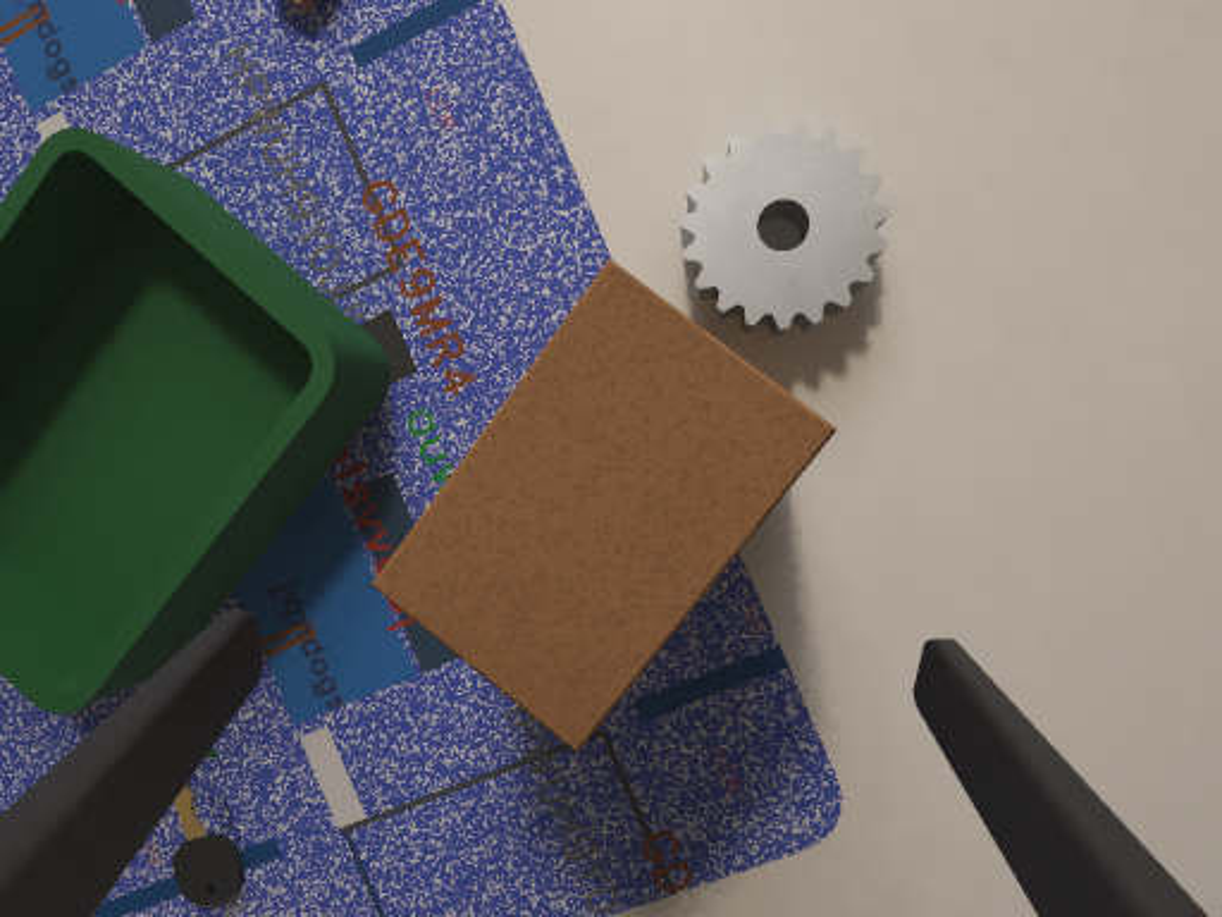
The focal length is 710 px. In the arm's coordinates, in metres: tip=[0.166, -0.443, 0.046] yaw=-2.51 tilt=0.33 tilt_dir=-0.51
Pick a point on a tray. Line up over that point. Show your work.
Tray: at (149, 414)
Spot straight below the gripper: (612, 610)
Gap right in the picture ≈ -0.168 m
Gap up in the picture ≈ 0.029 m
Picture right, in the arm's axes = (cos(yaw), sin(yaw)) = (cos(-2.51), sin(-2.51)) = (-0.807, -0.590)
Picture up, in the arm's axes = (-sin(yaw), cos(yaw)) = (0.590, -0.807)
Move = gap right * picture right + gap up * picture up = -0.168 * (-0.807, -0.590) + 0.029 * (0.590, -0.807) = (0.153, 0.076) m
Goal = tip + move = (0.166, -0.443) + (0.153, 0.076) = (0.319, -0.367) m
Distance to move = sqrt(0.153^2 + 0.076^2) = 0.171 m
Lined up before moving (within 0.02 m)? 0.171 >= 0.02, so no
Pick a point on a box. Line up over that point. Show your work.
Box: at (600, 505)
Spot straight below the gripper: (612, 610)
Gap right in the picture ≈ -0.003 m
Gap up in the picture ≈ 0.020 m
Picture right, in the arm's axes = (cos(yaw), sin(yaw)) = (cos(-2.51), sin(-2.51)) = (-0.807, -0.590)
Picture up, in the arm's axes = (-sin(yaw), cos(yaw)) = (0.590, -0.807)
Move = gap right * picture right + gap up * picture up = -0.003 * (-0.807, -0.590) + 0.020 * (0.590, -0.807) = (0.014, -0.014) m
Goal = tip + move = (0.166, -0.443) + (0.014, -0.014) = (0.180, -0.457) m
Distance to move = sqrt(0.014^2 + (-0.014)^2) = 0.01980 m
Lined up before moving (within 0.02 m)? 0.01980 < 0.02, so yes
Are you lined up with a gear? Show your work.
Gear: at (791, 194)
Spot straight below the gripper: (612, 610)
Gap right in the picture ≈ 0.035 m
Gap up in the picture ≈ 0.099 m
Picture right, in the arm's axes = (cos(yaw), sin(yaw)) = (cos(-2.51), sin(-2.51)) = (-0.807, -0.590)
Picture up, in the arm's axes = (-sin(yaw), cos(yaw)) = (0.590, -0.807)
Move = gap right * picture right + gap up * picture up = 0.035 * (-0.807, -0.590) + 0.099 * (0.590, -0.807) = (0.030, -0.101) m
Goal = tip + move = (0.166, -0.443) + (0.030, -0.101) = (0.196, -0.544) m
Distance to move = sqrt(0.030^2 + (-0.101)^2) = 0.105 m
Lined up (within 0.02 m)? 0.105 >= 0.02, so no
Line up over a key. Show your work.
Key: at (204, 858)
Spot straight below the gripper: (612, 610)
Gap right in the picture ≈ -0.146 m
Gap up in the picture ≈ -0.121 m
Picture right, in the arm's axes = (cos(yaw), sin(yaw)) = (cos(-2.51), sin(-2.51)) = (-0.807, -0.590)
Picture up, in the arm's axes = (-sin(yaw), cos(yaw)) = (0.590, -0.807)
Move = gap right * picture right + gap up * picture up = -0.146 * (-0.807, -0.590) + (-0.121) * (0.590, -0.807) = (0.046, 0.184) m
Goal = tip + move = (0.166, -0.443) + (0.046, 0.184) = (0.212, -0.259) m
Distance to move = sqrt(0.046^2 + 0.184^2) = 0.190 m
Lined up before moving (within 0.02 m)? 0.190 >= 0.02, so no
